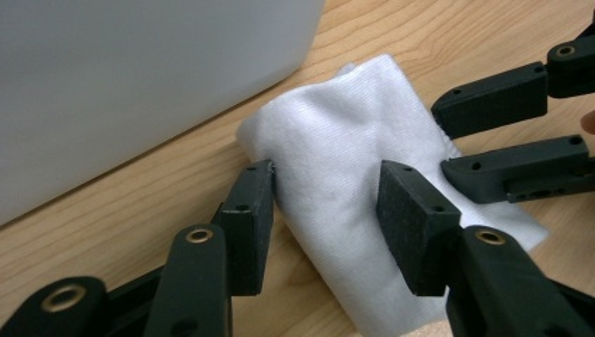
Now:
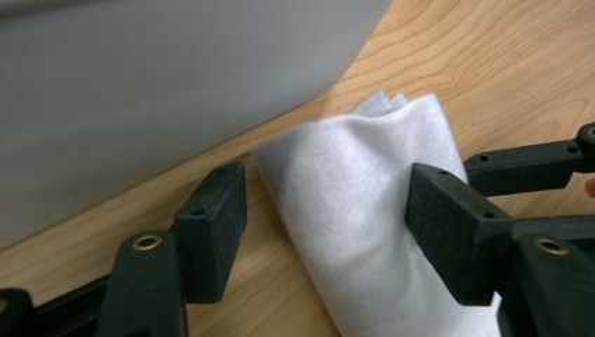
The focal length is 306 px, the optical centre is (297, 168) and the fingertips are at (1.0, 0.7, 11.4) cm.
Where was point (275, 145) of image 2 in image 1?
[246, 122]
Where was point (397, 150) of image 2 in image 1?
[358, 111]
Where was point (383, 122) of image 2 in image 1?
[335, 83]
